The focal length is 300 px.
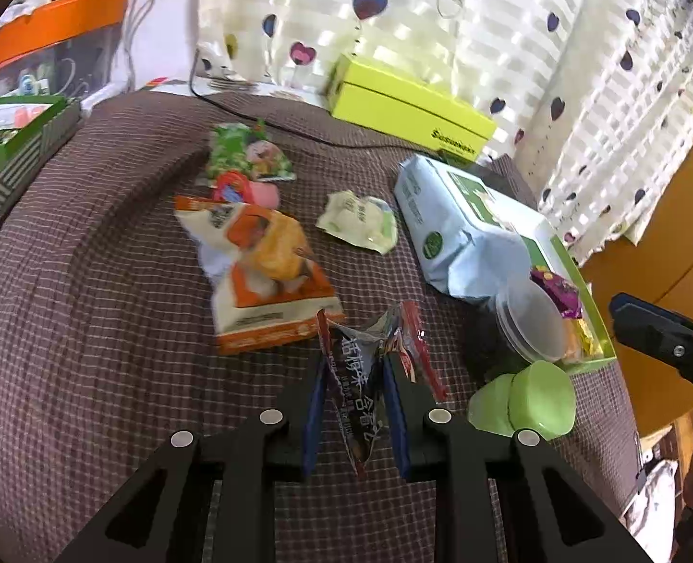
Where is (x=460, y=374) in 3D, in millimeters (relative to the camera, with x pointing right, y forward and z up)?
(83, 196, -68)

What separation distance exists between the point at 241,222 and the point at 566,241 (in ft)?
3.51

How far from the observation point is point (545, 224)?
1.224ft

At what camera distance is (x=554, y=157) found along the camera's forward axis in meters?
0.51

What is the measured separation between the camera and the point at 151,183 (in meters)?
0.19

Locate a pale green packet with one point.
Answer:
(361, 220)

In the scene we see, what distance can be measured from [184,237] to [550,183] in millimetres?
729

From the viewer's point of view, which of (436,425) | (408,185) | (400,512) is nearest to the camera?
(436,425)

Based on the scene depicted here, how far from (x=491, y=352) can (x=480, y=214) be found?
0.369 feet

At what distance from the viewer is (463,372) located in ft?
0.66

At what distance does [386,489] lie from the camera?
13.3 cm

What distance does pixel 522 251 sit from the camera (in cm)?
22.7

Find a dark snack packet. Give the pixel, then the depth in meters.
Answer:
(363, 376), 0.113 meters

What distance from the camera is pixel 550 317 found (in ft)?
0.60

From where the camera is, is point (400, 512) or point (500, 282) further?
point (500, 282)

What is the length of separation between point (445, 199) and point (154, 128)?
0.32m

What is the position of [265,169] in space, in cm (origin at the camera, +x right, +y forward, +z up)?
(-6.3, 21.3, 8.7)

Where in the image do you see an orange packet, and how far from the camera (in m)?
(262,270), 0.146 m

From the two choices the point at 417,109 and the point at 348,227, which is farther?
the point at 417,109

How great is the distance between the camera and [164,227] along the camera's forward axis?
0.19 meters
